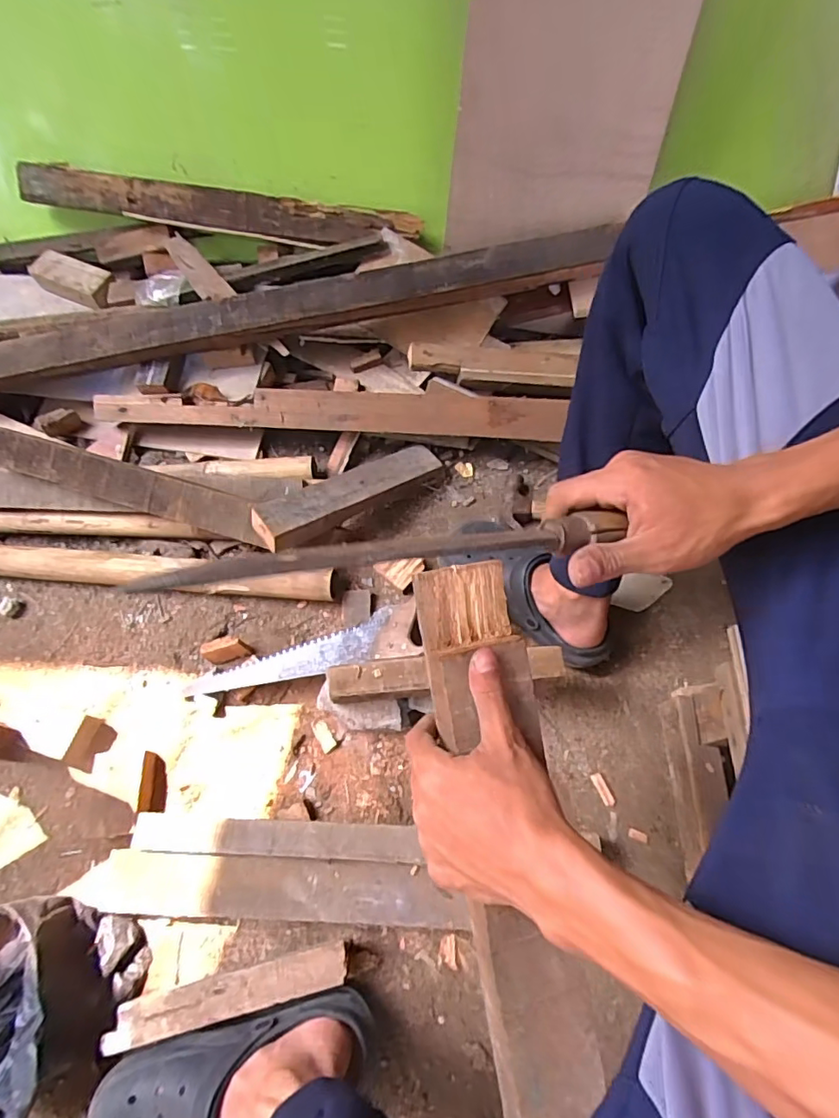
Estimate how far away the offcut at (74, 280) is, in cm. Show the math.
Endpoints: (28, 266), (107, 296)
Physical span ≈ 15.2 cm
Apparent span = √((107 − 28)² + (296 − 266)²) = 85 px
Focal length ≈ 540 px
Distance = focal length × physical span ÷ apparent span = 540 × 15.2 ÷ 85 = 96.6 cm
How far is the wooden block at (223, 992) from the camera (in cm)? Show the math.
Endpoints: (104, 1035), (347, 960)
Physical span ≈ 27.0 cm
Apparent span = √((347 − 104)² + (1035 − 960)²) = 254 px
Distance = focal length × physical span ÷ apparent span = 540 × 27.0 ÷ 254 = 57.4 cm
